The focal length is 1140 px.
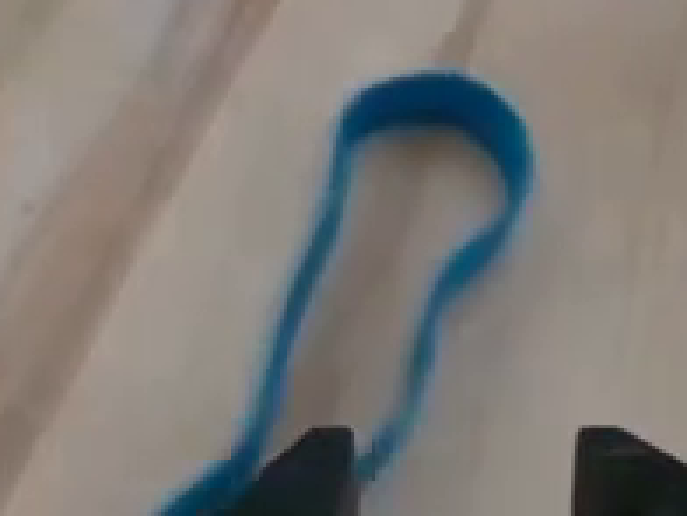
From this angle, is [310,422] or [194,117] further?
[194,117]

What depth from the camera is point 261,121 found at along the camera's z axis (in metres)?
0.24

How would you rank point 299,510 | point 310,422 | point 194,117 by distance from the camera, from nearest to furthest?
point 299,510, point 310,422, point 194,117

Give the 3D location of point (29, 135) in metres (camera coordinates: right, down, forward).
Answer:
(-0.065, -0.025, 0.235)

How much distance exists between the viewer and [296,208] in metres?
0.23

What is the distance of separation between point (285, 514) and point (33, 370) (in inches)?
5.12

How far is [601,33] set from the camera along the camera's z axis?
0.27 m

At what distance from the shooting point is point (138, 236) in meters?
0.22

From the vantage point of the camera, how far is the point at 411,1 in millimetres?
269

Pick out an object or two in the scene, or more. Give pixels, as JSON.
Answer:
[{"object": "blue rubber band", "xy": [397, 272]}]

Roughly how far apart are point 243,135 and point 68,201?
3.9 centimetres

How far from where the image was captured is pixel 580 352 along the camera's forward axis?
21.5 centimetres

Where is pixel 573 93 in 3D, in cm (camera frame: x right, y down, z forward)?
(5.2, -3.7, 25.5)

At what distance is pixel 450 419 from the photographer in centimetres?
20.4

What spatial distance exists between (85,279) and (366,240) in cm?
5.5

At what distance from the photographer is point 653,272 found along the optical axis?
0.746 feet

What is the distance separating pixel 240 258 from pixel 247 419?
0.04 m
